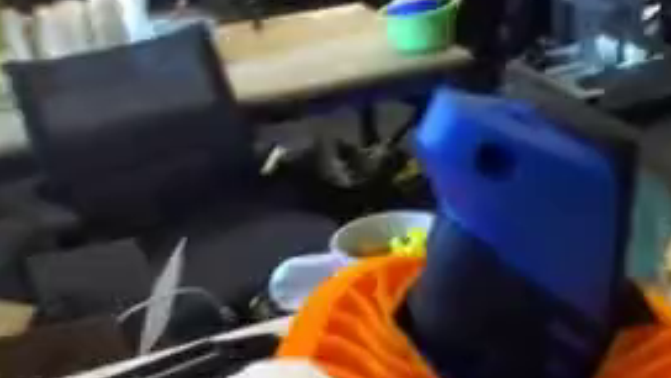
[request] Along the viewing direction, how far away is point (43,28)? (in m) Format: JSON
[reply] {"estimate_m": 2.53}
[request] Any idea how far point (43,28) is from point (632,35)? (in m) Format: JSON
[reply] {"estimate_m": 2.97}
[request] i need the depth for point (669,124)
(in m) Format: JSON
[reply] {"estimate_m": 4.01}
